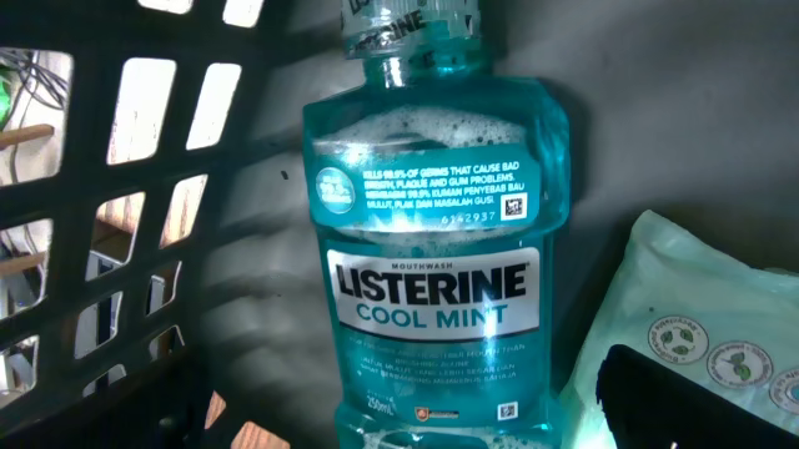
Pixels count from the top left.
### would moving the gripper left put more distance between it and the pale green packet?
Yes

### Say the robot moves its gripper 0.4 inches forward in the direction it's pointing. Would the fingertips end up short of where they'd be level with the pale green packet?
Yes

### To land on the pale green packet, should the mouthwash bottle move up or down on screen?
Down

